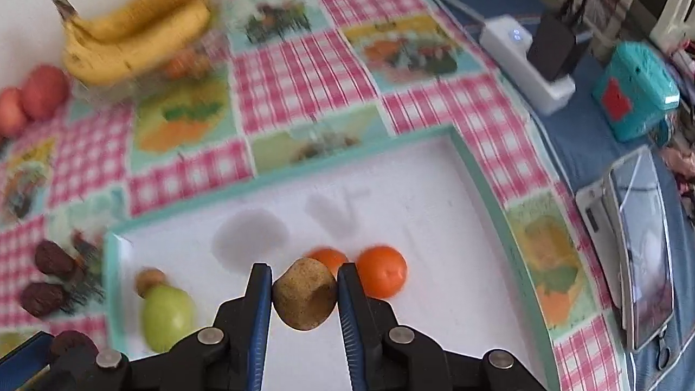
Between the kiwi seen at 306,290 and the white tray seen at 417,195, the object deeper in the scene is the white tray.
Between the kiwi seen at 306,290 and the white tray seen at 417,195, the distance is 0.16 metres.
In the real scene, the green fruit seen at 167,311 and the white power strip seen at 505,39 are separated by 0.38 metres, point to point.
